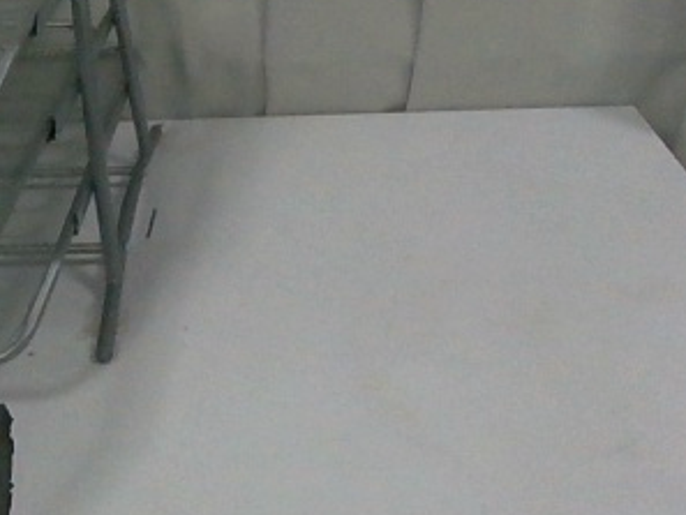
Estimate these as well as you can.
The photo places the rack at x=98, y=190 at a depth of 51.4 centimeters.
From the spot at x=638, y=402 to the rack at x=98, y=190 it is 31.2 centimeters.
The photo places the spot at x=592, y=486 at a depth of 44.1 centimeters.
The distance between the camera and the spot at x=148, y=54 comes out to 70.0 centimeters.
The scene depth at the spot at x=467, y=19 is 69.8 centimeters.
